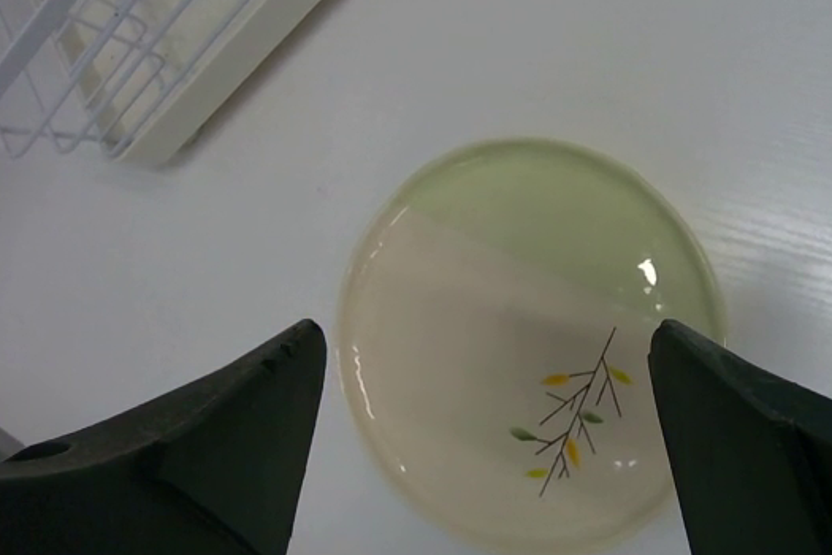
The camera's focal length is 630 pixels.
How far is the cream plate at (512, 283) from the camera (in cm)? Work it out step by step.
Real size ≈ 21.1 cm
Opposite edges: (459, 533), (587, 151)
Apparent size = √((587 - 459)² + (533 - 151)²) = 403 px
Depth = focal length × real size / apparent size = 630 × 21.1 / 403 = 33.0 cm
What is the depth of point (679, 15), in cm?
30.2
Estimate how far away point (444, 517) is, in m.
0.333
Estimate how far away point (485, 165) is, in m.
0.336
